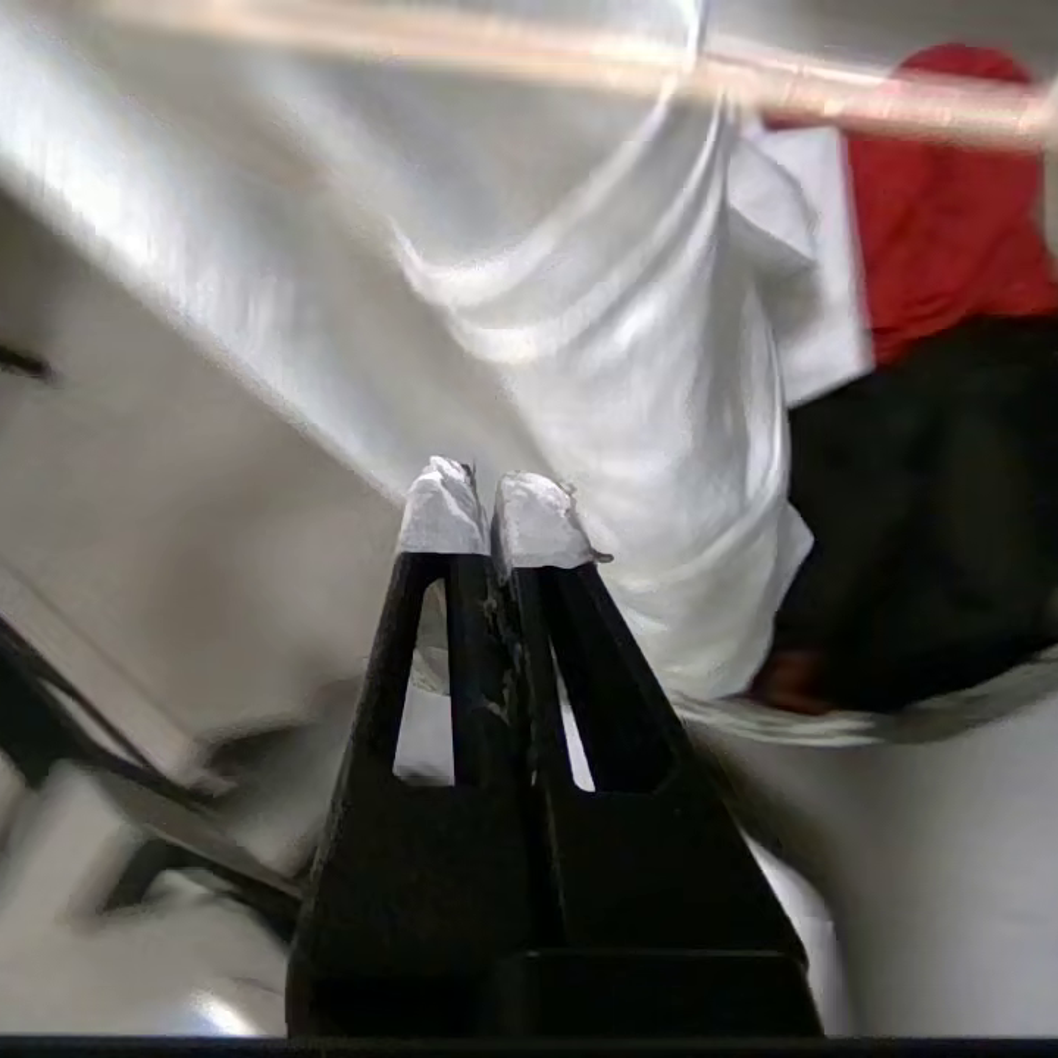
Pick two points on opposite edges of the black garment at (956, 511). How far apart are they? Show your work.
Real size ≈ 16.3 cm
Edge pixels: (880, 372), (1035, 652)
Apparent size = √((1035 - 880)² + (652 - 372)²) = 320 px
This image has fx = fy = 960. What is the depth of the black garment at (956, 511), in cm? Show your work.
Depth = focal length · real size / apparent size = 960 · 16.3 / 320 = 48.9 cm
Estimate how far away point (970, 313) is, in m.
0.497
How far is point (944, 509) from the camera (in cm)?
46.5
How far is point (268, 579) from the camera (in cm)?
105.6
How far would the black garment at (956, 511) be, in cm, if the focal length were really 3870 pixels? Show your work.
Depth = focal length · real size / apparent size = 3870 · 16.3 / 320 = 197.1 cm
